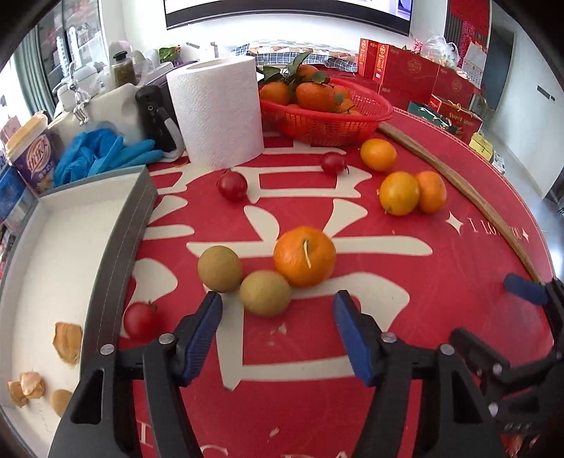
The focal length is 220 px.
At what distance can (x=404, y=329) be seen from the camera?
0.365 ft

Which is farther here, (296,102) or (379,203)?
(296,102)

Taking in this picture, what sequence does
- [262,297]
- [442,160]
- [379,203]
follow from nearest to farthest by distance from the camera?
[262,297], [379,203], [442,160]

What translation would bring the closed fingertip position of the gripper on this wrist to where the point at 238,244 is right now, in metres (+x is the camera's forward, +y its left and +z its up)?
(0.017, 0.026, 0.032)

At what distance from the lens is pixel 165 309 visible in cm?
12.0

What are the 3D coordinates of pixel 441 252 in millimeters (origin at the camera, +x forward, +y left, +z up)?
(142, -136, -10)

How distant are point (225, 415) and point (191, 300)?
7.3 centimetres

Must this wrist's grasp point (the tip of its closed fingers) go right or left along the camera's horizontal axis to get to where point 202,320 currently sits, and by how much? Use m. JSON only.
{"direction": "left", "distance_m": 0.033}

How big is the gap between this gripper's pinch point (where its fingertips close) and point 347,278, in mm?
47

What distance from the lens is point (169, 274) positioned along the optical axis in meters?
0.13

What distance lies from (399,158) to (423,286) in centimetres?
16.3

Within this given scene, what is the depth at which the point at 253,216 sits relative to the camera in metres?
0.16

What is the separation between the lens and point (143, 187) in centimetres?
14.9

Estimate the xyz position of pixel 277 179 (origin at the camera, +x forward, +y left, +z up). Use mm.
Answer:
(185, -1, 53)

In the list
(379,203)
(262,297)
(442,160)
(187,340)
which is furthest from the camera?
(442,160)

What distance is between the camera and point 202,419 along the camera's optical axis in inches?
3.29

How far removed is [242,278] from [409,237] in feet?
0.43

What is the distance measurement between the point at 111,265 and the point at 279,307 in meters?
0.11

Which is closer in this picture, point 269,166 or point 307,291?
point 307,291

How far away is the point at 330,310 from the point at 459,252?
0.14 m

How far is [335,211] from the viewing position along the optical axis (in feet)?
0.54

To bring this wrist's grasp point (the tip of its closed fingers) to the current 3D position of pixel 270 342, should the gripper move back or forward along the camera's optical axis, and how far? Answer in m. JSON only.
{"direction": "back", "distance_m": 0.019}

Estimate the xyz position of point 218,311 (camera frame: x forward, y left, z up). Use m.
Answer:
(0.109, 0.032, -0.038)

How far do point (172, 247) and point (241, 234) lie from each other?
0.05m

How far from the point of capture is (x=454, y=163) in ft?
0.74

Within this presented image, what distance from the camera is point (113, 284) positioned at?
0.365ft

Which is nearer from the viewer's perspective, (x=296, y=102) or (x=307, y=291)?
(x=307, y=291)
